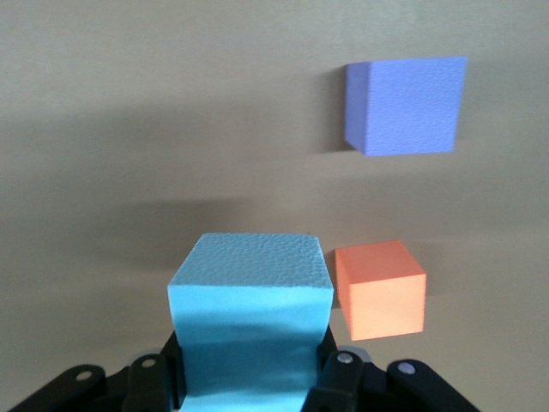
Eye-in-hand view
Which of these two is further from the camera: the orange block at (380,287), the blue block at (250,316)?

the orange block

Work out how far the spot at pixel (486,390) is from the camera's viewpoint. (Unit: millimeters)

about 406 mm

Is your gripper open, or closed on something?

Closed on a light blue block.

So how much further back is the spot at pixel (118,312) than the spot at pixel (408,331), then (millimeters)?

about 47 mm

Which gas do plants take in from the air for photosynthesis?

Carbon dioxide.

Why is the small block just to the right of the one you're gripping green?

That block isn't green; it's orange.

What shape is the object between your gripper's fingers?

It is a block shaped like a cube or box.

